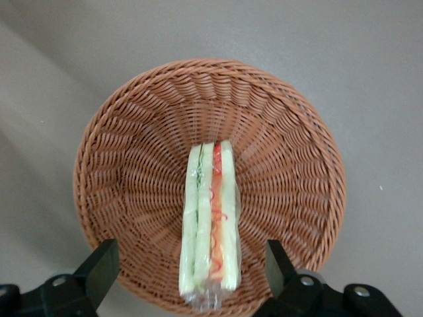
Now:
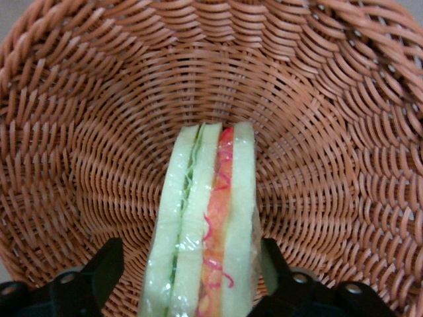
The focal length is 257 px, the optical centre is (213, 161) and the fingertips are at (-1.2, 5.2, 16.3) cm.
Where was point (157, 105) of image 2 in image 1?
[176, 136]
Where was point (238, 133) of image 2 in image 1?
[223, 147]
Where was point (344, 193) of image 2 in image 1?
[287, 176]
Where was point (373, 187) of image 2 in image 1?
[302, 171]
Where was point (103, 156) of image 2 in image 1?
[143, 169]
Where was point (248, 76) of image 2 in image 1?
[226, 116]
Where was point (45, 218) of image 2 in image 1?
[108, 211]
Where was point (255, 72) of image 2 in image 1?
[229, 113]
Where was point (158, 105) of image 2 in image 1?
[176, 136]
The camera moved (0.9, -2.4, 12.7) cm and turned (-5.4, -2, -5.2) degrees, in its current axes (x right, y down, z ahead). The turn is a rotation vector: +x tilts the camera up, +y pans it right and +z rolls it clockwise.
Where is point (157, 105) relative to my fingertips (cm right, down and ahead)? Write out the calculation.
Match in image 1: (176, 136)
Lens distortion: small
Without the rotation = (176, 136) rotated by (5.4, 2, 5.2) degrees = (188, 109)
Parallax in x = 188 - 157 = 31 px
Pixels from centre = 188 - 213 = -25 px
Depth = (focal length × move right - pixels from centre × move ahead) / parallax = (257 × 0.9 - (-25) × 12.7) / 31 = (231.3 - (-317.5)) / 31 = 548.8 / 31 = 17.7 cm
Right of the camera = (x - centre x) × depth / focal length = (157 - 213) × 17.7 / 257 = -3.9 cm
Down from the camera = (y - centre y) × depth / focal length = (105 - 161) × 17.7 / 257 = -3.9 cm
From the fingertips = (right, down, depth) - fingertips = (-3.9, -3.9, 17.7) - (-1.2, 5.2, 16.3) = (-2.7, -9.1, 1.4) cm
Would the fingertips close on that exact spot? no
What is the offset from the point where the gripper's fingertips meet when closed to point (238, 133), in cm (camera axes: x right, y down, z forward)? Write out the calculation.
Match in image 1: (223, 147)
Lens distortion: small
Without the rotation = (223, 147) rotated by (5.4, 2, 5.2) degrees = (234, 124)
Parallax in y = 124 - 133 = -9 px, too small to triangulate
Estimated depth ≈ 14.7 cm
Right of the camera = (x - centre x) × depth / focal length = (238 - 213) × 14.7 / 257 = 1.4 cm
Down from the camera = (y - centre y) × depth / focal length = (133 - 161) × 14.7 / 257 = -1.6 cm
From the fingertips = (right, down, depth) - fingertips = (1.4, -1.6, 14.7) - (-1.2, 5.2, 16.3) = (2.6, -6.8, -1.6) cm
Would the fingertips close on that exact spot? no
